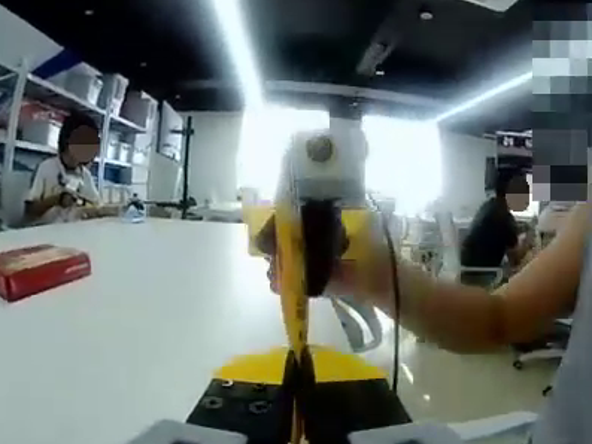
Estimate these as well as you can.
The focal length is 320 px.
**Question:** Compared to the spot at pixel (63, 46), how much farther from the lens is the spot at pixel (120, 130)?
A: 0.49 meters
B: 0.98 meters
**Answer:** B

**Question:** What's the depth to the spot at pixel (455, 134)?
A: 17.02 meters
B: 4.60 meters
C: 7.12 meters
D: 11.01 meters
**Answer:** B

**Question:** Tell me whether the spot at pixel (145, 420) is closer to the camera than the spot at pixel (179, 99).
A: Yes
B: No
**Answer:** A

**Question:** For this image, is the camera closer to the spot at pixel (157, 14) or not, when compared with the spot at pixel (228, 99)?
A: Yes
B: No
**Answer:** A

